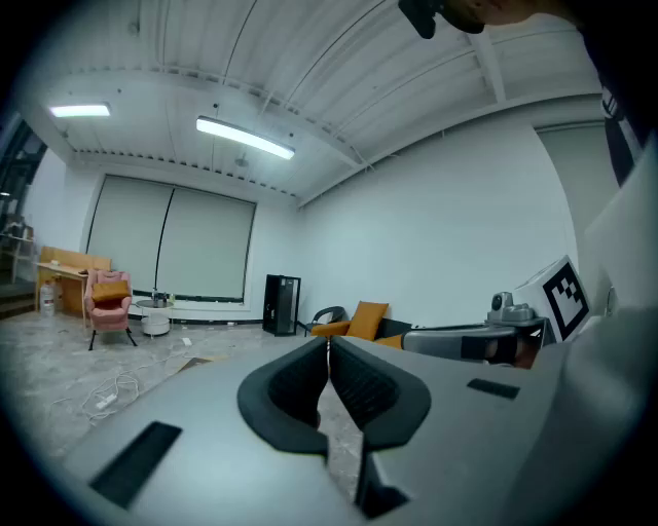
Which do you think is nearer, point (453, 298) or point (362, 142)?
point (453, 298)

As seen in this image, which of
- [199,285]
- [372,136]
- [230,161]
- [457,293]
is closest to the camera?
[457,293]

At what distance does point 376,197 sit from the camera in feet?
6.790

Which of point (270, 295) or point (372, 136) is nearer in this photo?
point (372, 136)

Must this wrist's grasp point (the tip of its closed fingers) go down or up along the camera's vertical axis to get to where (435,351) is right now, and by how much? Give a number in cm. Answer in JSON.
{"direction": "down", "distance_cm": 2.8}

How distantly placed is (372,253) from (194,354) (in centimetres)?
266.4

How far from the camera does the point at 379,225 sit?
1.978 metres

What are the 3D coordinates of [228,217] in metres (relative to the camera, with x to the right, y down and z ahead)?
(-2.172, -0.940, 3.045)

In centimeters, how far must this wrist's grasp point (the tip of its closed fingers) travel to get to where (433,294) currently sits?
162.3

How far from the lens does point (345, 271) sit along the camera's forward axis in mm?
2363

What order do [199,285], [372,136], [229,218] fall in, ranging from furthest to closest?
[229,218] → [199,285] → [372,136]

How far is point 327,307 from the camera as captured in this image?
259.3 cm

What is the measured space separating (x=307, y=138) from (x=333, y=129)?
37.5 cm

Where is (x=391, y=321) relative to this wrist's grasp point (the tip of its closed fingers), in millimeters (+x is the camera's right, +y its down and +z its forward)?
(715, 642, 1511)

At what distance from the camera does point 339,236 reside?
258.0 cm

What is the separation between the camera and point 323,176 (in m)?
2.796

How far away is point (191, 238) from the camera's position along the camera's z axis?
8.454 feet

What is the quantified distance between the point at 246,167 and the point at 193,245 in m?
1.876

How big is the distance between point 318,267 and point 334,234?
71.5 centimetres

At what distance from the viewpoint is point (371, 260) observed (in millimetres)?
2013

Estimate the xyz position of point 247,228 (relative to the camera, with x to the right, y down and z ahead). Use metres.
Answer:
(-1.824, -0.714, 3.293)

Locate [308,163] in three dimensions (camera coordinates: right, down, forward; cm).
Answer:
(-31.8, -167.7, 245.6)

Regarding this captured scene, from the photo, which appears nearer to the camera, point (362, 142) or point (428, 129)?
point (428, 129)

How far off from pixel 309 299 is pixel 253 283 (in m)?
1.275

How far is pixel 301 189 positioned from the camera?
337.7 cm

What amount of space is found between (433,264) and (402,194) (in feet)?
3.098

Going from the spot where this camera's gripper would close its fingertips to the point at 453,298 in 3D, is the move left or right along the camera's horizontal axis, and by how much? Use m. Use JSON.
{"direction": "right", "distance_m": 1.145}
